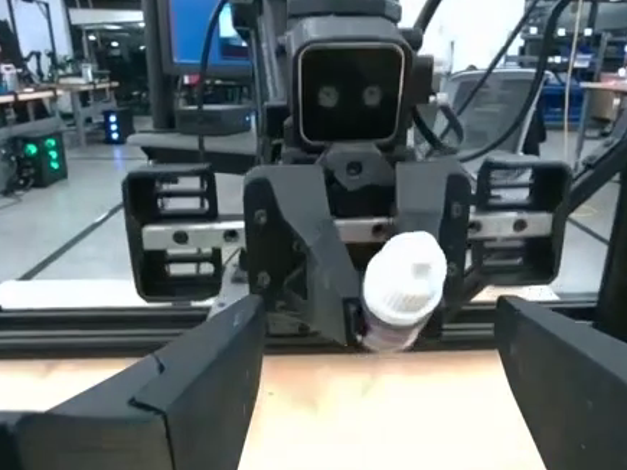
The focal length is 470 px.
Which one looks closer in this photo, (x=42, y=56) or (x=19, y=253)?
(x=19, y=253)

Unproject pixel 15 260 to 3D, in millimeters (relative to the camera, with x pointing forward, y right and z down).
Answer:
(2829, -1757, 149)

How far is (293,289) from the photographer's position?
0.581 feet

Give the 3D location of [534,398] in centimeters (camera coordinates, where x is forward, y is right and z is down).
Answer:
(8.8, 4.3, 3.2)

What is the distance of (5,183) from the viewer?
13.551 ft

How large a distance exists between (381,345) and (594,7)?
6020 mm

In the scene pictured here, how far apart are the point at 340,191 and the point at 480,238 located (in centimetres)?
6.5

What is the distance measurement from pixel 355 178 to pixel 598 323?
443mm

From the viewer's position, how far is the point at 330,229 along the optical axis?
6.23 inches

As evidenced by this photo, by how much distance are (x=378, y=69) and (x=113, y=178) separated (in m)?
5.021

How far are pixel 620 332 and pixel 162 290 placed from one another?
49.3 cm

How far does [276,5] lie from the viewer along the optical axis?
0.377 meters

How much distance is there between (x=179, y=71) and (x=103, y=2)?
5562mm

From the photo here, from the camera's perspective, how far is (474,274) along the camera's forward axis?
206 millimetres

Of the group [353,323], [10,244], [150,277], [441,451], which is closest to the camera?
[353,323]

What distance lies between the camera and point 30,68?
4904 mm

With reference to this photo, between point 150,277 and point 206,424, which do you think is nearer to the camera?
point 206,424

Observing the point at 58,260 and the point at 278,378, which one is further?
the point at 58,260

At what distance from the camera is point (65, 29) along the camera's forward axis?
17.378ft

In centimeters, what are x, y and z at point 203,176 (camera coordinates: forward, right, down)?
(18.8, -4.3, -2.3)

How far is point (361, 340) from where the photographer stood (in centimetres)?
12.4

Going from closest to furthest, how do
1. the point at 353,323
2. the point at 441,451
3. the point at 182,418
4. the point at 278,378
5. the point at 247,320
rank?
the point at 182,418 → the point at 247,320 → the point at 353,323 → the point at 441,451 → the point at 278,378

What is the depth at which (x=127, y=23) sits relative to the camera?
5.401 m
